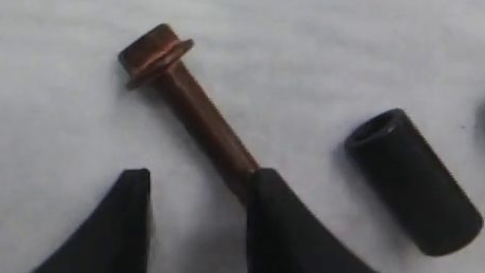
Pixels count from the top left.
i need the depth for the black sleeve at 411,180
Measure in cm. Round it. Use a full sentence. From where the picture was taken, the black sleeve at 411,180 is about 12 centimeters away.
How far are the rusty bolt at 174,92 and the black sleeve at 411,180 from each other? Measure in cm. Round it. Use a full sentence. Taking depth into account, the rusty bolt at 174,92 and the black sleeve at 411,180 are 6 centimeters apart.
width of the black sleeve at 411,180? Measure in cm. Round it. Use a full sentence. To fit around the black sleeve at 411,180, the fingers should spread 2 centimeters.
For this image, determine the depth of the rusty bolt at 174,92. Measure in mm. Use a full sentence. The depth of the rusty bolt at 174,92 is 122 millimeters.
